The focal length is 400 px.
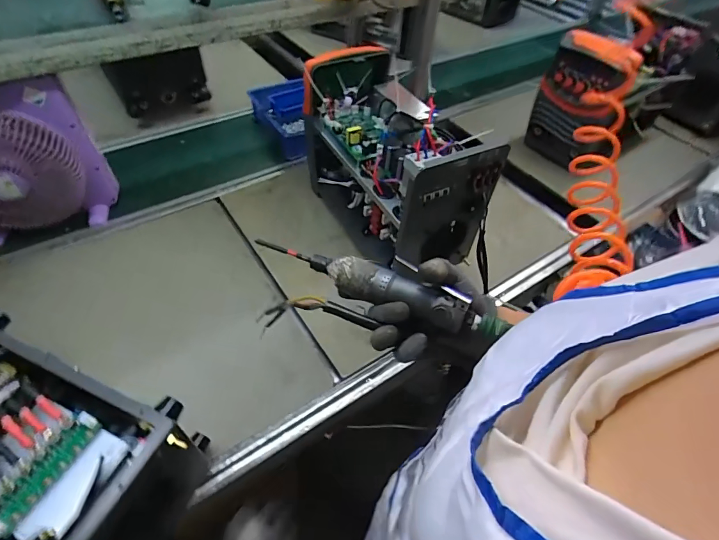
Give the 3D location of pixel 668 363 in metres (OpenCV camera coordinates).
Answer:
(0.153, 0.046, 0.196)

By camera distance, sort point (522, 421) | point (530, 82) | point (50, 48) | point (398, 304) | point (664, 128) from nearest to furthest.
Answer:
point (522, 421)
point (398, 304)
point (50, 48)
point (664, 128)
point (530, 82)

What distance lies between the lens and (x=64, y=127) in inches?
31.38

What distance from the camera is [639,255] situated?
0.95 m

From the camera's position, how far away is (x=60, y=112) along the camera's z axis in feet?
2.54

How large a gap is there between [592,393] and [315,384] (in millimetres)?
600

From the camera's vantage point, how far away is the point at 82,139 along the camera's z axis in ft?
2.77

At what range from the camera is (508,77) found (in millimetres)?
1655

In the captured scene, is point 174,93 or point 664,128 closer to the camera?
point 174,93

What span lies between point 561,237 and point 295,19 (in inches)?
34.04

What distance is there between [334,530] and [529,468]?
818mm

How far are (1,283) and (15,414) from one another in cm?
49.7

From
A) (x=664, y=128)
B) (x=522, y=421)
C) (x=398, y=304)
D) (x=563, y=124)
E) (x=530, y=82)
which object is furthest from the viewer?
(x=530, y=82)

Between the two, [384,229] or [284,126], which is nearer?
[384,229]

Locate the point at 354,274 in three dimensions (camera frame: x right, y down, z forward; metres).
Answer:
(-0.005, 0.004, 0.421)

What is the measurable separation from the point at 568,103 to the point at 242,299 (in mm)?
1011

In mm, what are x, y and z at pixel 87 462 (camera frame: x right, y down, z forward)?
(-321, 227, 469)

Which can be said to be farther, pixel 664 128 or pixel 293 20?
pixel 664 128

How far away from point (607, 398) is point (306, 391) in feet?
2.01

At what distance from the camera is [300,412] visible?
69.3 cm

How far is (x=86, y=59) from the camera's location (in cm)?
71.8

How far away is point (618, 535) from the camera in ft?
0.51

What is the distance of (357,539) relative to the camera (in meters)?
0.87
